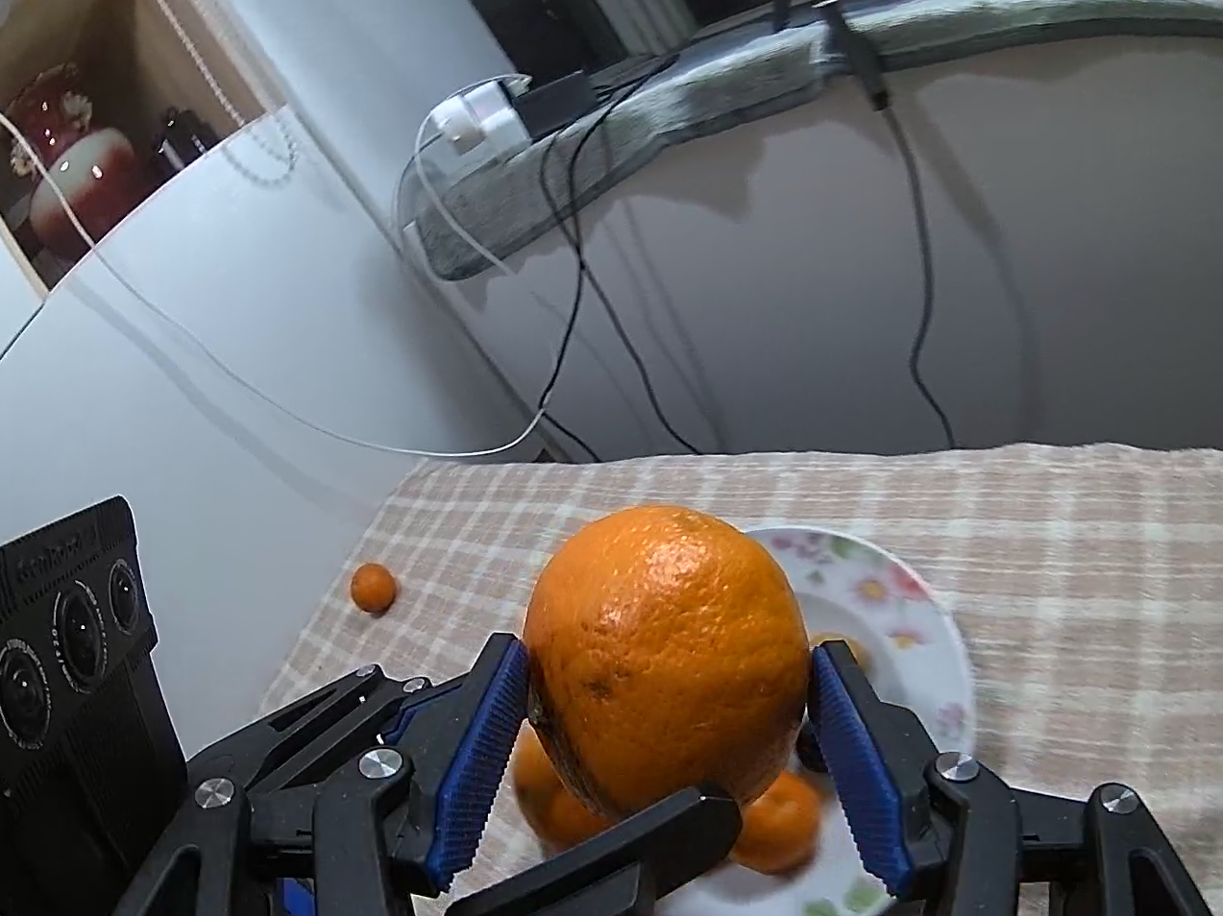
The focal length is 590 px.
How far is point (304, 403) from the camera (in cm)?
48.4
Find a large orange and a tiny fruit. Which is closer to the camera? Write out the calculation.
Large orange: at (665, 636), depth ≈ 10.0 cm
Tiny fruit: at (371, 588), depth ≈ 41.6 cm
Depths: 10.0 < 41.6
Answer: large orange
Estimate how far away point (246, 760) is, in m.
0.123
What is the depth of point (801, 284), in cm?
40.8
